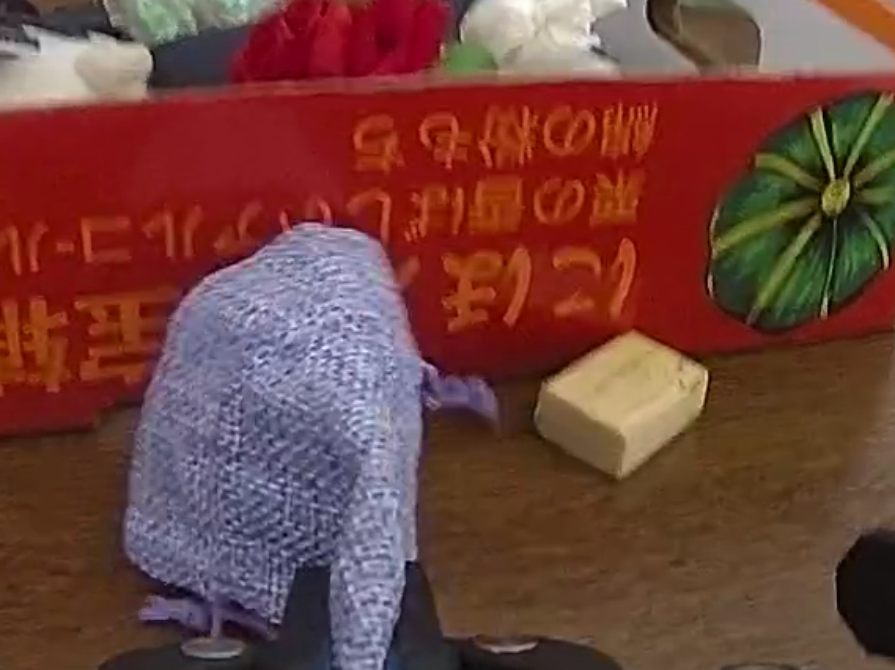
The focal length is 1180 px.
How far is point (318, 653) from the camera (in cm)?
10.8
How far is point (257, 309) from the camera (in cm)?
16.7
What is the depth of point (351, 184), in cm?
20.7
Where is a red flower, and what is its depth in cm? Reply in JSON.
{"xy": [346, 27], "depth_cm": 25.2}
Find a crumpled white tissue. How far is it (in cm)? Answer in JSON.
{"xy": [551, 3], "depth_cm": 27.3}
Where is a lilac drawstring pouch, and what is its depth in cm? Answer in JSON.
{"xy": [283, 447], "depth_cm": 15.6}
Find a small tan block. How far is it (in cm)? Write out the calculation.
Pixel: (622, 404)
Edges: (584, 356), (661, 449)
Apparent size = √((661 − 584)² + (449 − 356)²) = 121 px
Physical size ≈ 2.4 cm
Depth = focal length × physical size ÷ apparent size = 1180 × 2.4 ÷ 121 = 23.4 cm
